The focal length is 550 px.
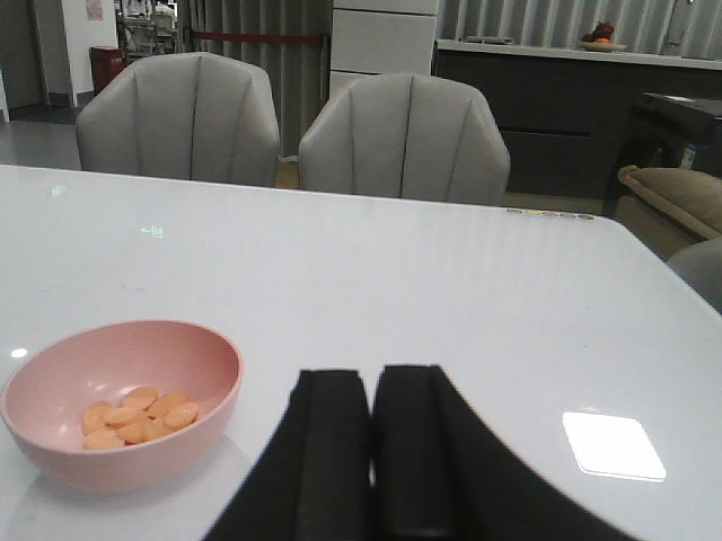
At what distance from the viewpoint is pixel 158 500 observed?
325 mm

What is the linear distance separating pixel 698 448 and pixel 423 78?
1087 millimetres

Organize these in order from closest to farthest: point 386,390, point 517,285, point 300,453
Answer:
point 300,453 → point 386,390 → point 517,285

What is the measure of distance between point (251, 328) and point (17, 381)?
206 millimetres

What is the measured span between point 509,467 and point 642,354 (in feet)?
1.644

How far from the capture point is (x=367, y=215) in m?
0.829

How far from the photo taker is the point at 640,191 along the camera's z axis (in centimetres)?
150.6

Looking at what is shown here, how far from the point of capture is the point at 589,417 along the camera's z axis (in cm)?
42.4

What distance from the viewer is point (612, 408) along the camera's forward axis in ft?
1.431

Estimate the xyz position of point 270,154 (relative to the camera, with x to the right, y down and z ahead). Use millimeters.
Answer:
(-201, -235, 1273)

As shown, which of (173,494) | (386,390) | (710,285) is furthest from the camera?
(710,285)

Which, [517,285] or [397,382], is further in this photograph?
[517,285]

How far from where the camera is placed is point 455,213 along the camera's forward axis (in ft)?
2.856

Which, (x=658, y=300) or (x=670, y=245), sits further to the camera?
(x=670, y=245)

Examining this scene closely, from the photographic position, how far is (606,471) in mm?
372

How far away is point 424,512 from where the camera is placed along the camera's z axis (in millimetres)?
79

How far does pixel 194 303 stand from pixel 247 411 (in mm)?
178

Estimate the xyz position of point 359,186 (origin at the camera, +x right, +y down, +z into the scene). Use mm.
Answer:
(3, -170, 1324)

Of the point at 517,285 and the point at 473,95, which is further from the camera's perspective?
the point at 473,95

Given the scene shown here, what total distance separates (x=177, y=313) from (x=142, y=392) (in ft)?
0.476

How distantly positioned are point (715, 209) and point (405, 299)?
1.019 m

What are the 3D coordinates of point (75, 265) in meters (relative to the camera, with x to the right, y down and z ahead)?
(-0.306, 0.009, 0.606)

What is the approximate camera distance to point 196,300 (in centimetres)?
55.2
